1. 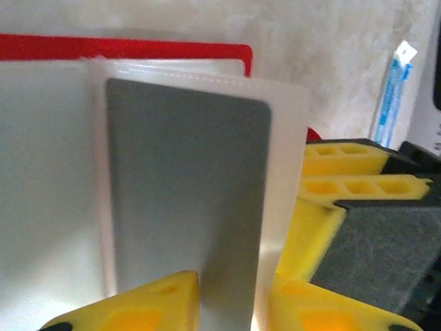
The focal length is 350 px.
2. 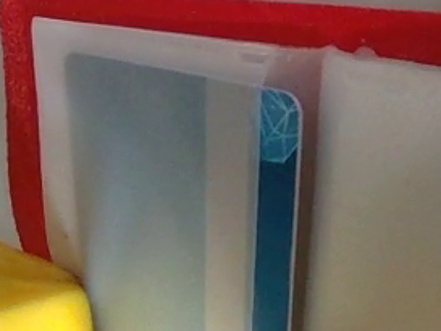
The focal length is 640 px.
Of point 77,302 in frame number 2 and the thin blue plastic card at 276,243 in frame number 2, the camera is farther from point 77,302 in frame number 2.
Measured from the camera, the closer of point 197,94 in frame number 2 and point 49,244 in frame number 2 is point 197,94 in frame number 2.
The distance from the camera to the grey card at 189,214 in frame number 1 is 85 millimeters.
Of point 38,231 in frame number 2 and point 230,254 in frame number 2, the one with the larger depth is point 38,231 in frame number 2.
